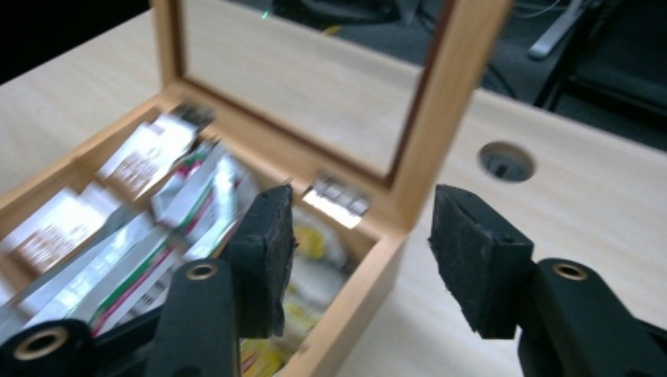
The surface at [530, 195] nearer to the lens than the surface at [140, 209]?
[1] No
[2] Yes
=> 1
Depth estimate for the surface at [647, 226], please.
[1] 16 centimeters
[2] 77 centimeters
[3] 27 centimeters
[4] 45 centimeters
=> 3
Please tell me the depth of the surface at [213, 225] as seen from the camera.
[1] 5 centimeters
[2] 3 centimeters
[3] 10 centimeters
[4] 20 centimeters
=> 4
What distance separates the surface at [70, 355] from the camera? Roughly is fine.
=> 5 centimeters.
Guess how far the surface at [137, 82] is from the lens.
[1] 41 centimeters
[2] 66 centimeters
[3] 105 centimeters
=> 1
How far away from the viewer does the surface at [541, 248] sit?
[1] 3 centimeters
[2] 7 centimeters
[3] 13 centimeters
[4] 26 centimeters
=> 4
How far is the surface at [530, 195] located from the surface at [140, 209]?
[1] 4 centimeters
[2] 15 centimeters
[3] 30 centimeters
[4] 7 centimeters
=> 3
